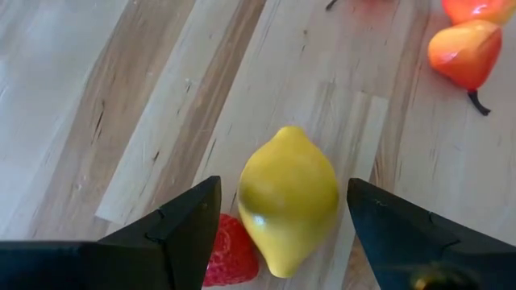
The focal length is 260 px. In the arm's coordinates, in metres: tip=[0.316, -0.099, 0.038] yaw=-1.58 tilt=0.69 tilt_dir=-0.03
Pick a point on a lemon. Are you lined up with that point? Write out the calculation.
Lemon: pixel (288, 200)
Spot straight below the gripper: (283, 192)
Error right in the picture ~ 0.000 m
Error up in the picture ~ -0.005 m
Picture right, in the arm's axes = (cos(yaw), sin(yaw)) = (cos(-1.58), sin(-1.58)) = (-0.009, -1.000)
Picture up, in the arm's axes = (-sin(yaw), cos(yaw)) = (1.000, -0.009)
Move = error right * picture right + error up * picture up = 0.000 * (-0.009, -1.000) + (-0.005) * (1.000, -0.009) = (-0.005, 0.000) m
Goal = tip + move = (0.316, -0.099) + (-0.005, 0.000) = (0.311, -0.099) m
Length of the move = sqrt((-0.005)**2 + 0.000**2) = 0.005 m
Lined up (within 0.02 m)? 0.005 < 0.02, so yes
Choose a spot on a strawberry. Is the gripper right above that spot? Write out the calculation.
Strawberry: pixel (231, 250)
Spot straight below the gripper: (283, 192)
Error right in the picture ~ -0.022 m
Error up in the picture ~ -0.023 m
Picture right, in the arm's axes = (cos(yaw), sin(yaw)) = (cos(-1.58), sin(-1.58)) = (-0.009, -1.000)
Picture up, in the arm's axes = (-sin(yaw), cos(yaw)) = (1.000, -0.009)
Move = error right * picture right + error up * picture up = -0.022 * (-0.009, -1.000) + (-0.023) * (1.000, -0.009) = (-0.023, 0.022) m
Goal = tip + move = (0.316, -0.099) + (-0.023, 0.022) = (0.293, -0.077) m
Length of the move = sqrt((-0.023)**2 + 0.022**2) = 0.032 m
Lined up (within 0.02 m)? 0.032 >= 0.02, so no
